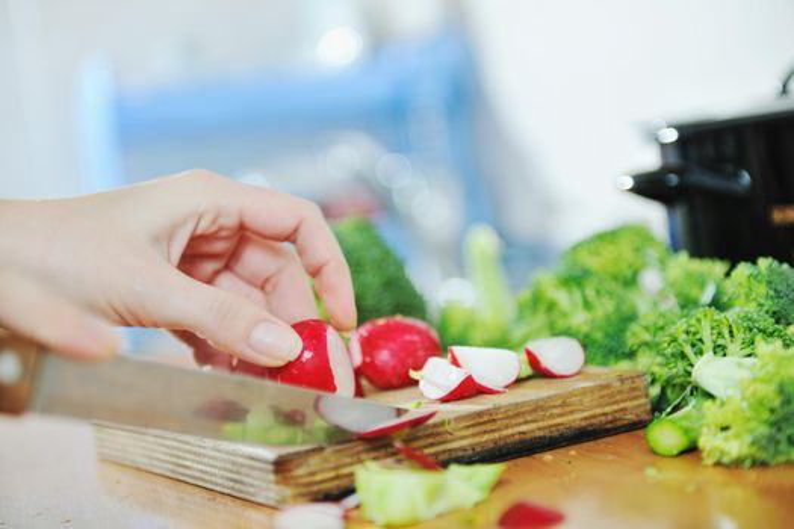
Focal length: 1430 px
Prompt: Give the 3D distance separating the red radish seen at (313, 361) and the sliced radish seen at (368, 416). Roughly is fine. Tell me briefly.
Response: Best guess: 5 centimetres.

Prompt: Give the 3D distance separating the spot at pixel (397, 445) and the spot at pixel (126, 274). Roughly is fine. Tell me briefly.
Response: Best guess: 9 centimetres.

Prompt: Give the 3D distance separating the spot at pixel (80, 357) and the spot at pixel (759, 411). Roughly is fine. Tell me briefly.
Response: Best guess: 18 centimetres.

Prompt: Say which is more distant from the camera: the red radish seen at (313, 361) or the spot at pixel (759, 411). Tell me briefly.
Response: Looks like the red radish seen at (313, 361).

Prompt: Say the depth of the sliced radish seen at (368, 416). Roughly is fine. Answer in a sentence.
Response: It's about 40 centimetres away.

